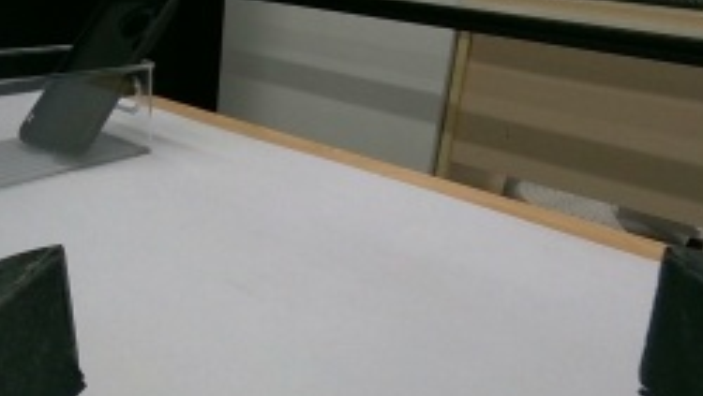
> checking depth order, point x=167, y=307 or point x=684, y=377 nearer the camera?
Point x=684, y=377
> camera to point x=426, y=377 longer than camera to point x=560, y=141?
Nope
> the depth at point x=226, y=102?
1.934 m
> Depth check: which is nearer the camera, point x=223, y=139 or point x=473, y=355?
Point x=473, y=355
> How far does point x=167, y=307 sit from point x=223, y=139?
0.298 m
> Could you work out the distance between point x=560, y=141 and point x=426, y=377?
1.318 m
